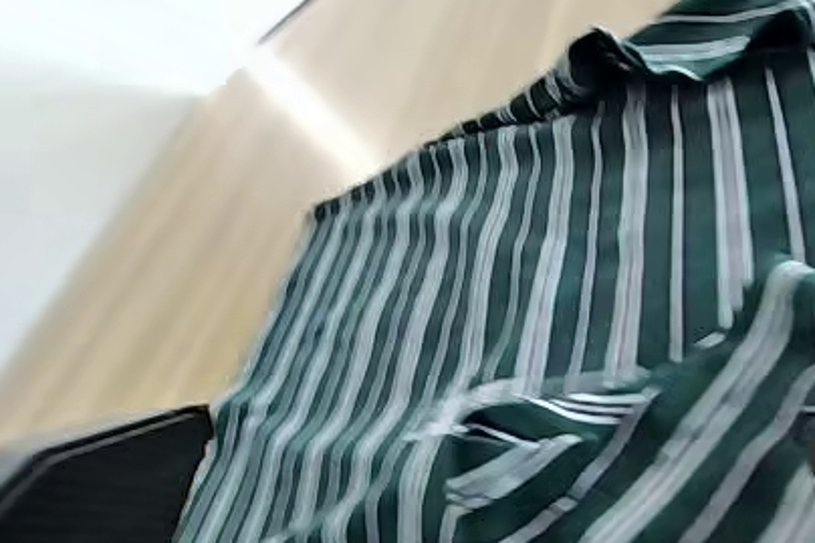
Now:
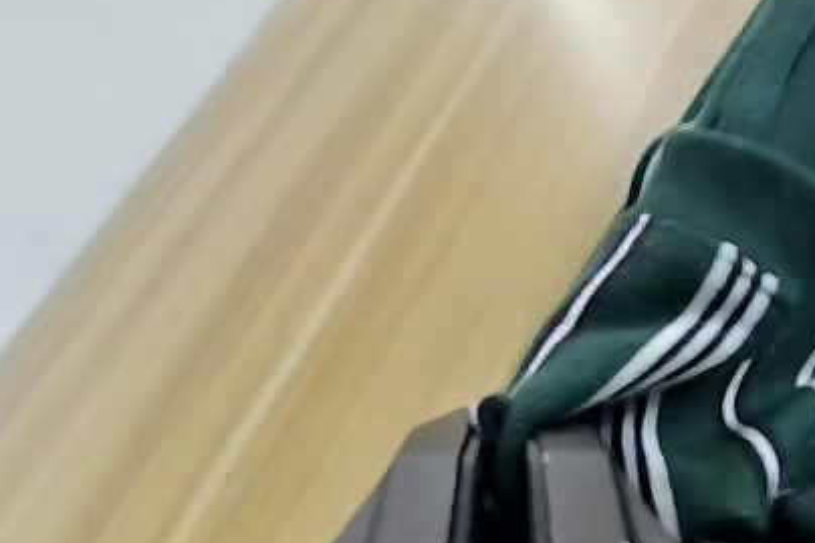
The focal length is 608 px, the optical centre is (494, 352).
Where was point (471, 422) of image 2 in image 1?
moved
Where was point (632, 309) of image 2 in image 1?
moved
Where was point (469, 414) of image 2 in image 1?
moved
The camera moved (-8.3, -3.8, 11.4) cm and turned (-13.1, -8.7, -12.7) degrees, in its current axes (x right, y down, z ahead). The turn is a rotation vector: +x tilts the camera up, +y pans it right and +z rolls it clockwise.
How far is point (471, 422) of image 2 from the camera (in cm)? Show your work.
In image 1: it moved, so can't triangulate
Depth by eye ~ 7.6 cm
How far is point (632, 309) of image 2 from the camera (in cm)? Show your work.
In image 1: it moved, so can't triangulate
Depth by eye ~ 8.9 cm
